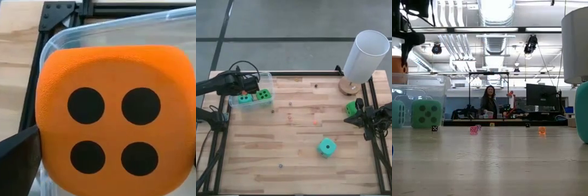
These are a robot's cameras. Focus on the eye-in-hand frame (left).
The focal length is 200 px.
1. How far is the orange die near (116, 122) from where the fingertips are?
Around 2.3 cm, I'd say.
